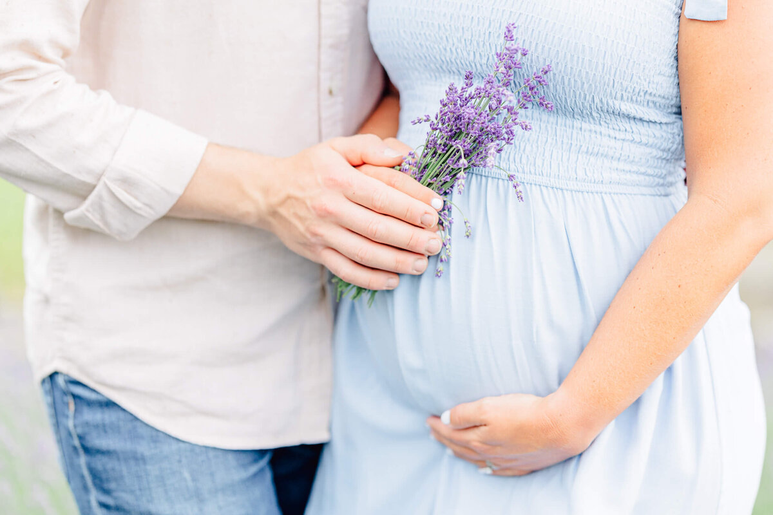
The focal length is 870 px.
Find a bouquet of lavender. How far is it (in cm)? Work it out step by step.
Pixel: (470, 136)
Edges: (354, 299), (528, 51)
Span in pixels = √((528 − 354)² + (299 − 51)²) = 303 px
Actual span ≈ 29.0 cm
Depth = focal length × actual span / span in pixels = 870 × 29.0 / 303 = 83.3 cm
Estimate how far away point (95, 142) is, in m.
0.872
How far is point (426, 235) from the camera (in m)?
0.872
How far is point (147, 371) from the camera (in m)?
0.972
